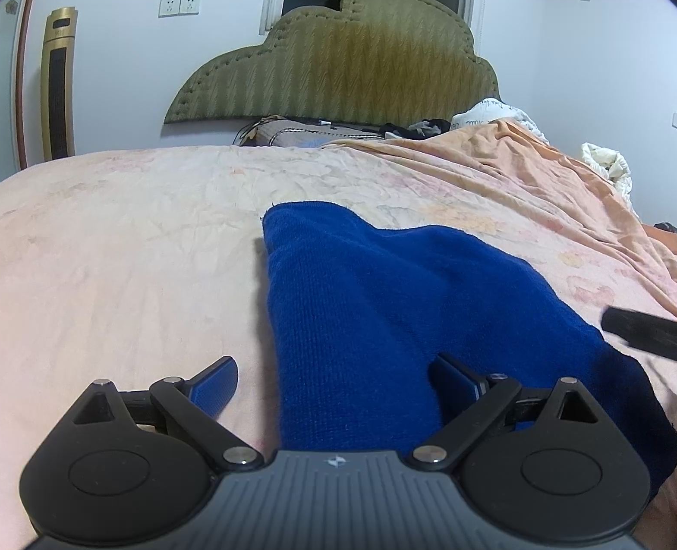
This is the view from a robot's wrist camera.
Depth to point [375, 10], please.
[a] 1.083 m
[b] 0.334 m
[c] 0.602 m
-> a
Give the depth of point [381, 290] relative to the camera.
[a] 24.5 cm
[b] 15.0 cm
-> b
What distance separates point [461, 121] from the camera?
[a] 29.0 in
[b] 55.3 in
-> a
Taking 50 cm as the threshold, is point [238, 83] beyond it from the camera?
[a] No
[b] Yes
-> b
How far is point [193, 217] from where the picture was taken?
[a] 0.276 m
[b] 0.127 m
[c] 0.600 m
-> a
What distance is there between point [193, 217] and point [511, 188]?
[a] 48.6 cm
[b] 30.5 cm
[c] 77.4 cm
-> a
